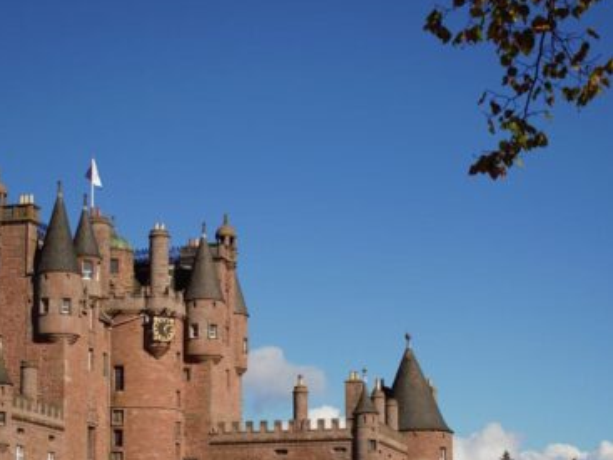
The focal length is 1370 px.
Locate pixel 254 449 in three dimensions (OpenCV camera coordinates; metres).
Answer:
(-2.70, 11.41, 70.91)

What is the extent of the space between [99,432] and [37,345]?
5.99 m

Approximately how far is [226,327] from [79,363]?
10506 mm

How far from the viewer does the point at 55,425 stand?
208 feet

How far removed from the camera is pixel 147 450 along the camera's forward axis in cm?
6949

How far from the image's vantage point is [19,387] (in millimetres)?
64316

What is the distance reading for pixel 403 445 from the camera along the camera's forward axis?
249 ft

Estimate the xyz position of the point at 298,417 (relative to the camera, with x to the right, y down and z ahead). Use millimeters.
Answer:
(-440, 9826, 71439)

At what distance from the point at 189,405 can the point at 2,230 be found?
44.8 feet

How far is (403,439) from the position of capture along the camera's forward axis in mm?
76451

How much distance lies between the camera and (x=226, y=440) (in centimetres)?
7128

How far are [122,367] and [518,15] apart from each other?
2448 inches

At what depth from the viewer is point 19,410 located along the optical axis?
59.6 meters

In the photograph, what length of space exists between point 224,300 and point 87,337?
32.7 feet

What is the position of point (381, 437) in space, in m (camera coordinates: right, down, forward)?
(3.92, 10.82, 70.90)

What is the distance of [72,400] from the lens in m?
65.3

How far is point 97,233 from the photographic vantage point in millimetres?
71125
